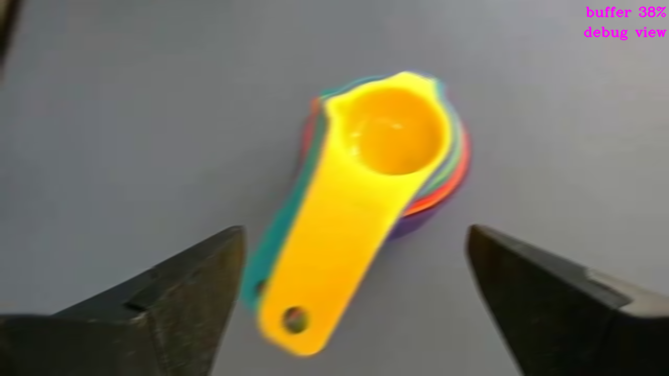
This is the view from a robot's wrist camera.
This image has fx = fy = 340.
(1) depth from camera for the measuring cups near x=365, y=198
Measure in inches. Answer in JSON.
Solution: {"estimate_in": 5.4}
